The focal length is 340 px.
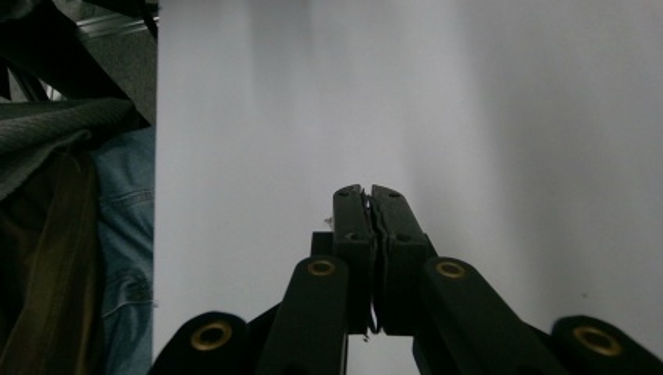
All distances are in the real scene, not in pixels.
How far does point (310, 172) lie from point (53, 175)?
261 mm

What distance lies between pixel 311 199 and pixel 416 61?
3.98 inches

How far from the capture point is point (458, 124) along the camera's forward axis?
0.602 ft

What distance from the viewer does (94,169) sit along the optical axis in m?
0.33

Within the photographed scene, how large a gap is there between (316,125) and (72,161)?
0.26m

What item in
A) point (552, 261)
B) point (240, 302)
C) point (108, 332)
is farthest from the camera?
point (108, 332)

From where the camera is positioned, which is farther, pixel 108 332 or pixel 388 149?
pixel 108 332

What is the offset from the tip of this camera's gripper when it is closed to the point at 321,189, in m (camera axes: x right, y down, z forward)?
(-0.014, -0.005, 0.075)

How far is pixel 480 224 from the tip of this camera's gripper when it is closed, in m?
0.09

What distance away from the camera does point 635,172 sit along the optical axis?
6.29 inches

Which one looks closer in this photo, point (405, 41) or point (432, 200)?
point (432, 200)

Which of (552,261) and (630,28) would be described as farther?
(630,28)

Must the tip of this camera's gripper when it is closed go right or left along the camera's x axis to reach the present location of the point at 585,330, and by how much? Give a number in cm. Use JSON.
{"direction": "right", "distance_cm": 3.2}

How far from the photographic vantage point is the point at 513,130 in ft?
0.58

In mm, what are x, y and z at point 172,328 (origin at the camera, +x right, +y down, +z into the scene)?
(-84, 75, 180)

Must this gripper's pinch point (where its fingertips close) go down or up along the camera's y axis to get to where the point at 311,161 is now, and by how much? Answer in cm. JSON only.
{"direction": "up", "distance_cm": 2.1}

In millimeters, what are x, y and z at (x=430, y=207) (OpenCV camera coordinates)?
(51, 10, 174)

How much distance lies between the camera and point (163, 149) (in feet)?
0.69

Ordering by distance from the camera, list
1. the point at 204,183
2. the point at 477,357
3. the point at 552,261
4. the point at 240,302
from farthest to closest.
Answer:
the point at 204,183 → the point at 240,302 → the point at 552,261 → the point at 477,357

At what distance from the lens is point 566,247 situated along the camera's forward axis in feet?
0.51

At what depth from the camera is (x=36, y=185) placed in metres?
0.29

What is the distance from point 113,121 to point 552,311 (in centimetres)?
43.8

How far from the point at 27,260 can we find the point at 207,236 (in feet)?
0.58

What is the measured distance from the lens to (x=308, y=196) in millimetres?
187

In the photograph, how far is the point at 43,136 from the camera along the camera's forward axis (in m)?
0.30

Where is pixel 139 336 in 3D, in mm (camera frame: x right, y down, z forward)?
(-164, 128, 289)

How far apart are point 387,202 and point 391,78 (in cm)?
12.5
